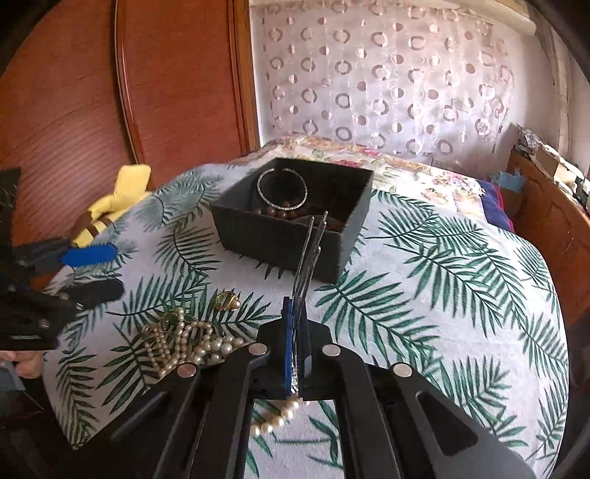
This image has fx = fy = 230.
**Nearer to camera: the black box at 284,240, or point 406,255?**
The black box at 284,240.

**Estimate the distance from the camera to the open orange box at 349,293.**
Open orange box not found.

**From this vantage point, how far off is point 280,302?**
Roughly 18.4 centimetres.

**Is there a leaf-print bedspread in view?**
Yes.

